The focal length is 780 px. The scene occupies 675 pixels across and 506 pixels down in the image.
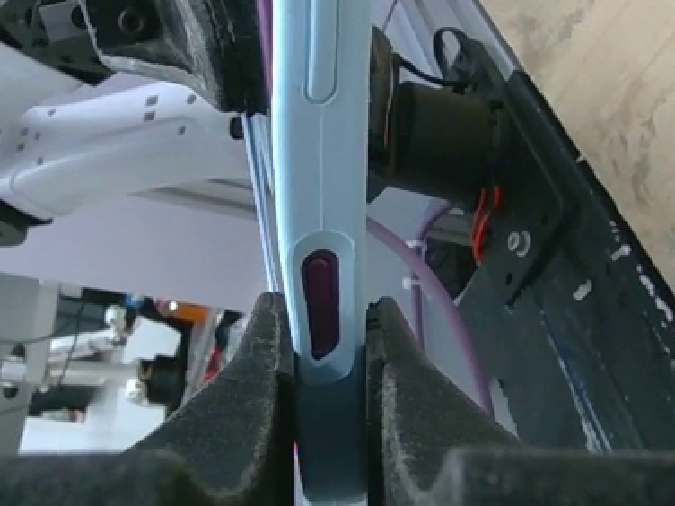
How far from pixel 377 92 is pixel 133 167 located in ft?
0.524

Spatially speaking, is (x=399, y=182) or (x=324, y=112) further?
(x=399, y=182)

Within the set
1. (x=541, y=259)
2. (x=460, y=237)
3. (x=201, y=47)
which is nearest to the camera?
(x=201, y=47)

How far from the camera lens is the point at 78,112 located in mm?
470

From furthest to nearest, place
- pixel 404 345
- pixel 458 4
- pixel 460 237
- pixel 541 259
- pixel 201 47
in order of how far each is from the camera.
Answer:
1. pixel 458 4
2. pixel 460 237
3. pixel 541 259
4. pixel 201 47
5. pixel 404 345

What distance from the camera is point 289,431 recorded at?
0.110 meters

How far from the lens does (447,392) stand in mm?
97

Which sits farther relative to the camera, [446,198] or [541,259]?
[446,198]

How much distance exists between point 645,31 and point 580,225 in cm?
9.5

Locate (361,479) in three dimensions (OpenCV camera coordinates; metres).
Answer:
(0.004, 0.034, 0.117)

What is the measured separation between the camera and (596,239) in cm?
36.2

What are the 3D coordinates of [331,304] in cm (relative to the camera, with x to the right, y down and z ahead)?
(-0.1, 0.7, 10.5)

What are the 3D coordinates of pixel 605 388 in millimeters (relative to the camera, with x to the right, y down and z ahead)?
(116, 58, 336)

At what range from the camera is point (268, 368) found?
106 millimetres

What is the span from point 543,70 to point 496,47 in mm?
67

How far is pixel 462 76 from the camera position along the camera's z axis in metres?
0.513

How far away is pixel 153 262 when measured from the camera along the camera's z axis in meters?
0.983

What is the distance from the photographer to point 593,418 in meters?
0.339

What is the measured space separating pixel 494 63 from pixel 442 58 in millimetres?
87

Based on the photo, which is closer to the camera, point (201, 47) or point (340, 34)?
point (340, 34)

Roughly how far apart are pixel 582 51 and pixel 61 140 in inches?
12.11

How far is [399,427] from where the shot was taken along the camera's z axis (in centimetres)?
8.3

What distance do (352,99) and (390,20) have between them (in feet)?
2.145
